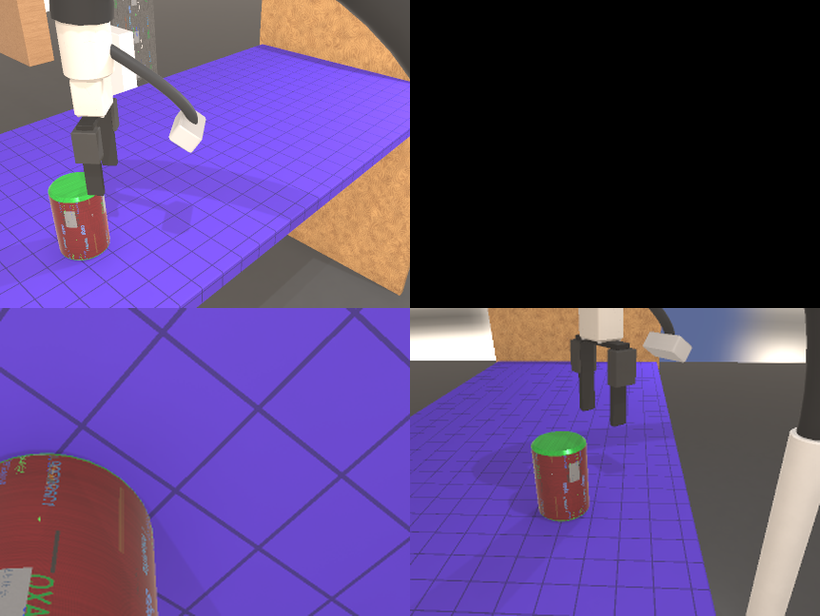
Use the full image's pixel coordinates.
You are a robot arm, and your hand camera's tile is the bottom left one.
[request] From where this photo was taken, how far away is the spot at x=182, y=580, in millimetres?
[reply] roughly 270 mm
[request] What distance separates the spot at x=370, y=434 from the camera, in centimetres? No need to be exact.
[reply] roughly 24 cm
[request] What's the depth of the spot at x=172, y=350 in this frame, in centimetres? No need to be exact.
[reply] roughly 22 cm
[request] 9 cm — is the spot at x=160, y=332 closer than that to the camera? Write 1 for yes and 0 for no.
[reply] 0
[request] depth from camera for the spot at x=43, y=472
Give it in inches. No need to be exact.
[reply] roughly 9 in
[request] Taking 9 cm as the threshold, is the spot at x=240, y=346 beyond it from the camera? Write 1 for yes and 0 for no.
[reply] 1
